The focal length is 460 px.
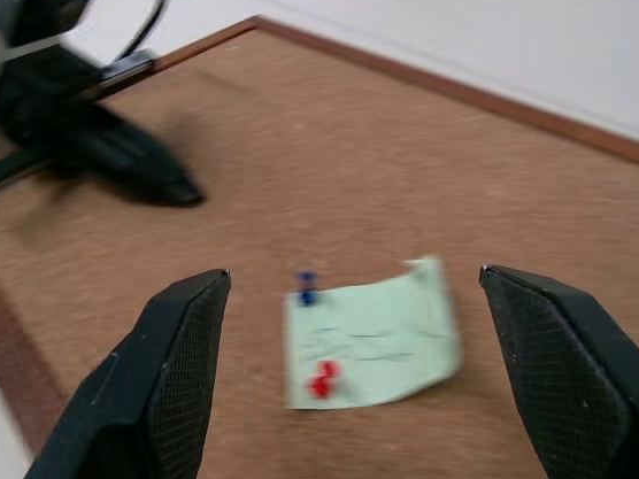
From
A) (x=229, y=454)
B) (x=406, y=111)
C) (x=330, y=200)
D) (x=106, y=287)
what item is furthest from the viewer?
(x=406, y=111)

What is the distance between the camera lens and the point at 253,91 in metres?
0.31

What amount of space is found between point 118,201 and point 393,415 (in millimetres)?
175

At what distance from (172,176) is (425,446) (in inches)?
6.57

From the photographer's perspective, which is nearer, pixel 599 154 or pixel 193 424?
pixel 193 424

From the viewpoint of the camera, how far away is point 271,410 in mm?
154

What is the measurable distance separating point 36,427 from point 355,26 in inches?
15.25

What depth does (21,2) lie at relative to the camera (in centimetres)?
18.5

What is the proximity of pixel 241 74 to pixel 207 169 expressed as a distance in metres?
0.11

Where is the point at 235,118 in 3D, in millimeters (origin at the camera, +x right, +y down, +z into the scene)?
(-53, -76, 283)

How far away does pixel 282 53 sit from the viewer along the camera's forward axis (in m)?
0.34

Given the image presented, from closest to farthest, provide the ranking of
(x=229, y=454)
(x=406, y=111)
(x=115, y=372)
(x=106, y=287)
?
(x=115, y=372) < (x=229, y=454) < (x=106, y=287) < (x=406, y=111)

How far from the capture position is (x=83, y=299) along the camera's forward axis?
0.636 feet

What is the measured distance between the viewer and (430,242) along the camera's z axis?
0.659 ft

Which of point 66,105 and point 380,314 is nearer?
point 380,314

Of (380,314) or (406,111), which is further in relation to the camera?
(406,111)

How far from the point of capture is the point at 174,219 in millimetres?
224

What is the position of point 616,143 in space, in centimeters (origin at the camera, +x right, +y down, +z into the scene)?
(15.4, -5.0, 23.7)

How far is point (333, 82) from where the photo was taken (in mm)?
307

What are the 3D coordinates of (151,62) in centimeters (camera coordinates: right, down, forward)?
(-9.9, -10.4, 26.3)

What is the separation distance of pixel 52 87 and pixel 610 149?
0.912ft

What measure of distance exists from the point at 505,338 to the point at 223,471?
0.321ft

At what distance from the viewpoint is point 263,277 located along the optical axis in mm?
195
